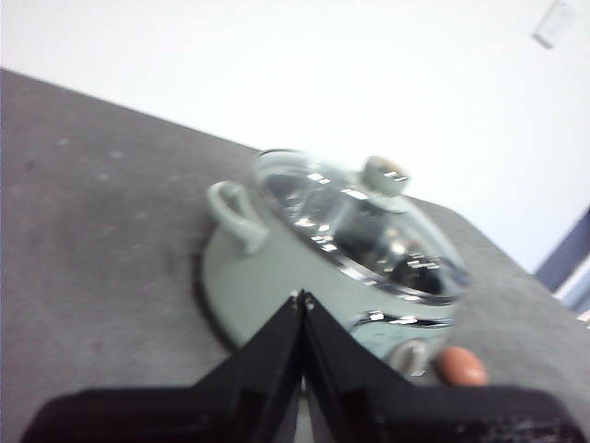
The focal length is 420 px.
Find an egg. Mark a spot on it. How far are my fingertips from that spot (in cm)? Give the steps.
Where the fingertips would meet: pixel (301, 306), depth ≈ 13.3 cm
Egg: pixel (459, 365), depth ≈ 48.6 cm
Ahead = object depth - fingertip depth = 48.6 - 13.3 = 35.3 cm
Right of the fingertips ≈ 18.3 cm
Down from the fingertips ≈ 13.9 cm
Straight-line distance = sqrt(ahead^2 + right^2 + down^2) = sqrt(35.3^2 + 18.3^2 + 13.9^2) = 42.1 cm
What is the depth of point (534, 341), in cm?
70.6
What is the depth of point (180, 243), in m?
0.477
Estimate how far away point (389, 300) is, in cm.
31.3
